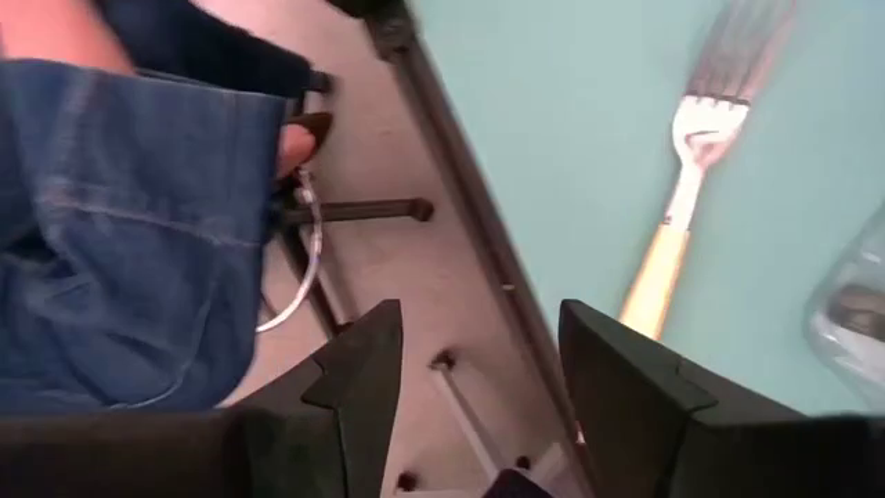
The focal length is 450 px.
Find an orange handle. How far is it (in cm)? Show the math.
Pixel: (643, 313)
Opposite edges: (638, 275), (674, 286)
Size in pixels = √((674 - 638)² + (286 - 275)²) = 38 px
Real size ≈ 1.6 cm
Distance from the camera = focal length × real size / size in pixels = 450 × 1.6 / 38 = 18.9 cm
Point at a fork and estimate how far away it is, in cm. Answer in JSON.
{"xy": [748, 33], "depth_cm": 18.1}
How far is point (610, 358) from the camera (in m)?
0.081
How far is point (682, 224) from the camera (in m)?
0.201
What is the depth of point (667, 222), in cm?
20.2
